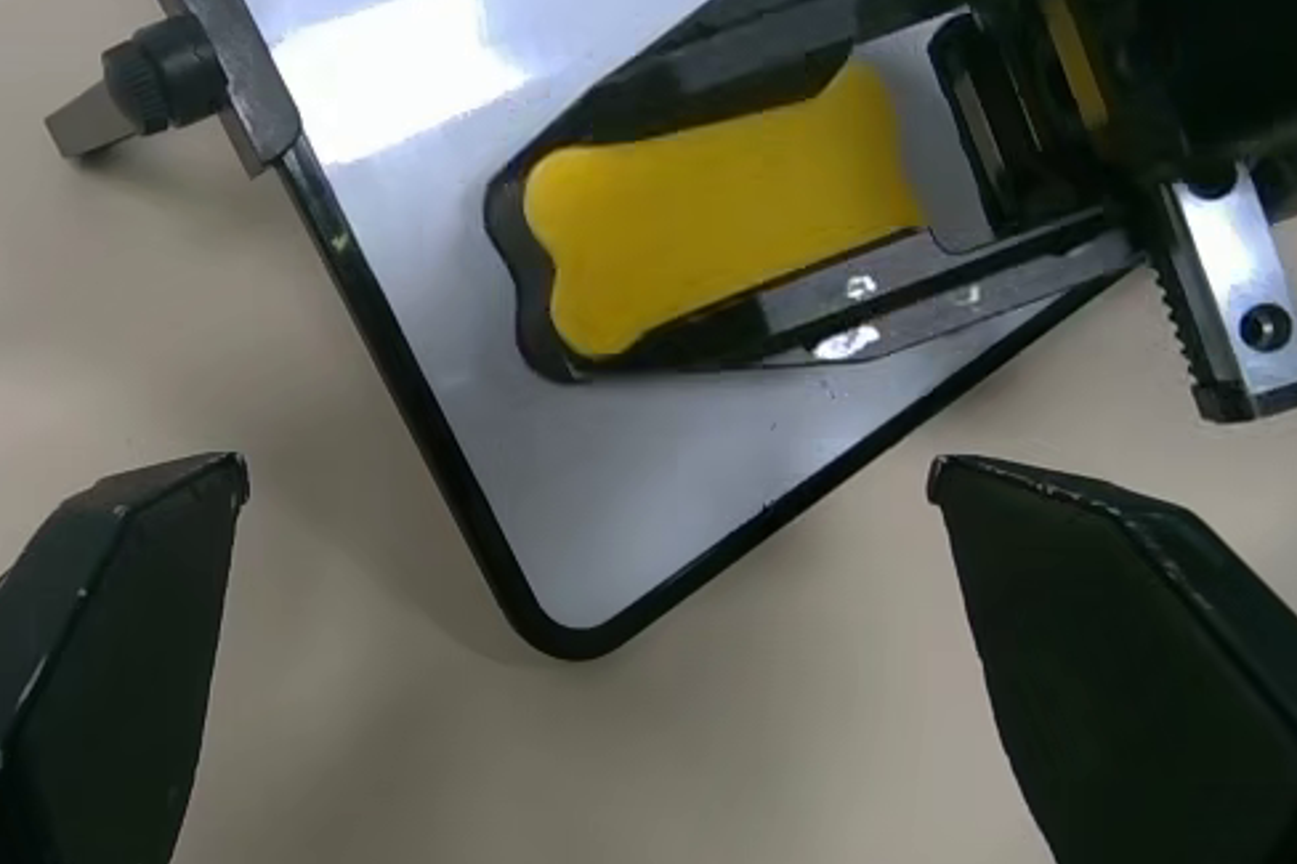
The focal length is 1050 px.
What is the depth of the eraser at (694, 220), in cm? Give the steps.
Physical size ≈ 5.1 cm
Edge pixels: (551, 263), (900, 159)
Size in the image = sqrt((900 - 551)^2 + (263 - 159)^2) = 364 px
Distance from the camera = focal length * physical size / size in the image = 1050 * 5.1 / 364 = 14.7 cm
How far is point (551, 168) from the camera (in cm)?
13.8
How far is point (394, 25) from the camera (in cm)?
13.5
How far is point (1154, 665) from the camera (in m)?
0.07
